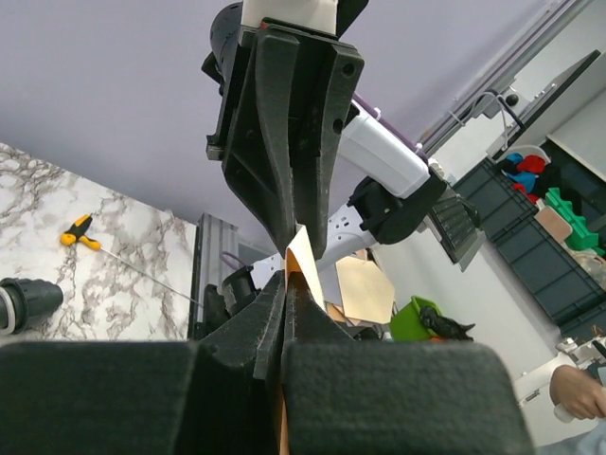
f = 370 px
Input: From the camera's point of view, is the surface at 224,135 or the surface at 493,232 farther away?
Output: The surface at 493,232 is the more distant one.
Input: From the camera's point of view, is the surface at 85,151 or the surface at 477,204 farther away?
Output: The surface at 477,204 is the more distant one.
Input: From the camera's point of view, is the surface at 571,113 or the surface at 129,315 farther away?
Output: The surface at 571,113 is the more distant one.
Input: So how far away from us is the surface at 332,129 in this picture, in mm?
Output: Estimated at 228 mm.
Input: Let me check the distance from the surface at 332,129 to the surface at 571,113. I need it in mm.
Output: Roughly 3282 mm.
